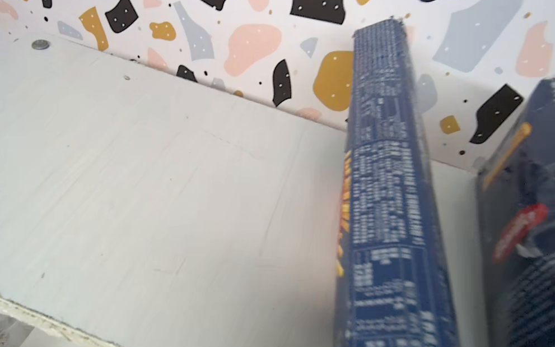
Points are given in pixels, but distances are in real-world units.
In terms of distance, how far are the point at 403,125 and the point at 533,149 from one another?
70mm

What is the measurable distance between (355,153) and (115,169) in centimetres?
13.6

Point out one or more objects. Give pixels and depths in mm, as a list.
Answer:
- top board (100, 205): 195 mm
- narrow box (391, 228): 143 mm

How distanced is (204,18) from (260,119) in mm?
179

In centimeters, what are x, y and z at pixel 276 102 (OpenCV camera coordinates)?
(-0.4, -7.2, 42.9)

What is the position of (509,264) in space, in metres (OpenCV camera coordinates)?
(0.105, 0.040, 0.178)

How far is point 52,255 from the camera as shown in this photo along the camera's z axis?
0.555 feet

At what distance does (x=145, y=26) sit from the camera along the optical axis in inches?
16.61

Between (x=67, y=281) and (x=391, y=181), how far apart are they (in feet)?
0.488

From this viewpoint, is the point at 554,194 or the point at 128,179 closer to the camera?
the point at 554,194

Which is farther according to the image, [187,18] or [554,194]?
[187,18]

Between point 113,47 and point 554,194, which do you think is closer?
point 554,194

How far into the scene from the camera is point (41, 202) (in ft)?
0.620

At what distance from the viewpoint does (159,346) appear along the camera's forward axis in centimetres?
15.0

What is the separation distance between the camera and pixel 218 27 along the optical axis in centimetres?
40.0

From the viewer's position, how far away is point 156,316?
0.522 feet

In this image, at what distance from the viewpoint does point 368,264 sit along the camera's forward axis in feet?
0.442

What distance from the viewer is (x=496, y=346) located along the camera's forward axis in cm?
16.7
